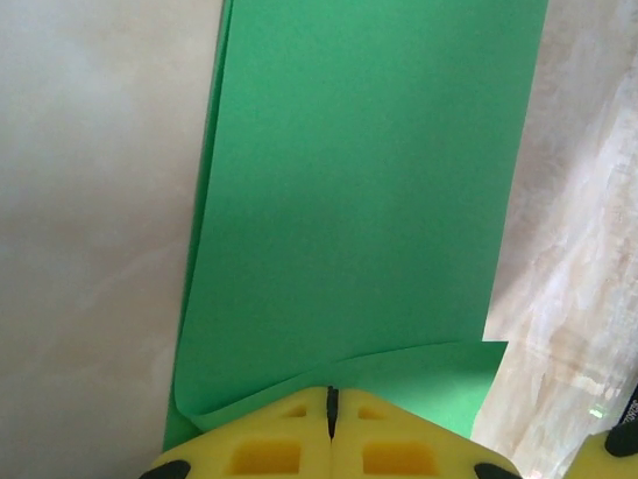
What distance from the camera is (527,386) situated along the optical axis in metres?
0.182

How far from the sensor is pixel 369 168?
0.292 feet

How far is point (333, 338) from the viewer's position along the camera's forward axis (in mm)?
91

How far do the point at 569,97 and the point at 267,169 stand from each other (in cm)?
12.5

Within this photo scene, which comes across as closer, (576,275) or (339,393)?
(339,393)

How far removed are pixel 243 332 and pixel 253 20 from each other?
4.8 cm

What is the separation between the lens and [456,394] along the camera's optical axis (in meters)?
0.130

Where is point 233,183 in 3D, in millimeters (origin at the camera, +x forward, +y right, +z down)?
(69, -13, -8)

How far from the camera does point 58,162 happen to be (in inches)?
2.10

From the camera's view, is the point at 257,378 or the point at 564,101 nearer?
the point at 257,378

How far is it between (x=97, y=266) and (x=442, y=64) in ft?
0.260

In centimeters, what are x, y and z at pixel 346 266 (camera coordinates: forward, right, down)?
(9.0, 0.5, 0.5)

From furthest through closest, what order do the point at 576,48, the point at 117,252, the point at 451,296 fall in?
the point at 576,48 > the point at 451,296 > the point at 117,252

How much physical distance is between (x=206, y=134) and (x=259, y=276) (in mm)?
24

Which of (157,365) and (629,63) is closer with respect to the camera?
(157,365)

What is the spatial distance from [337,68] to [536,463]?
0.219 meters

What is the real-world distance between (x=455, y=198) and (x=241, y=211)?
0.062 m

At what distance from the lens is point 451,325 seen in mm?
123

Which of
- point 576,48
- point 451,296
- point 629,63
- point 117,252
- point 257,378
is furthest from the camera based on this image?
point 629,63

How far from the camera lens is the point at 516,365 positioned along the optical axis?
169 millimetres

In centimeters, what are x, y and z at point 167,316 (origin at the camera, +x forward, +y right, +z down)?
(6.7, -2.2, 1.1)

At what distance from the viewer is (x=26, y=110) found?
0.050 metres

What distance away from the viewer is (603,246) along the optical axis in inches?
8.45
